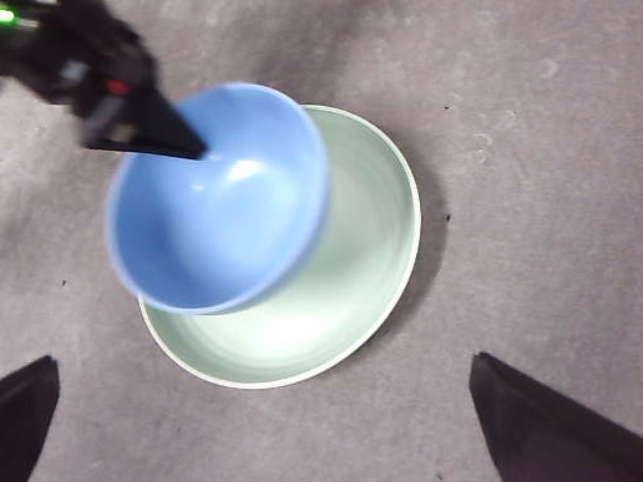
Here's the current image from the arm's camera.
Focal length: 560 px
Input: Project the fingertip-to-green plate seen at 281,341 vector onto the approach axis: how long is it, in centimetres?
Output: 20.2 centimetres
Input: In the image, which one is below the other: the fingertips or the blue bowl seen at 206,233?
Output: the fingertips
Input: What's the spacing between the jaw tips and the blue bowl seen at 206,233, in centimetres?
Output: 25.6 centimetres
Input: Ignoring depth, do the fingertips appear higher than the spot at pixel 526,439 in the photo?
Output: yes
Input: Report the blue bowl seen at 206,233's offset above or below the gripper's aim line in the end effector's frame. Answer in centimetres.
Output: down by 6.1 centimetres
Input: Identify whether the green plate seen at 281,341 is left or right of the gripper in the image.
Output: right
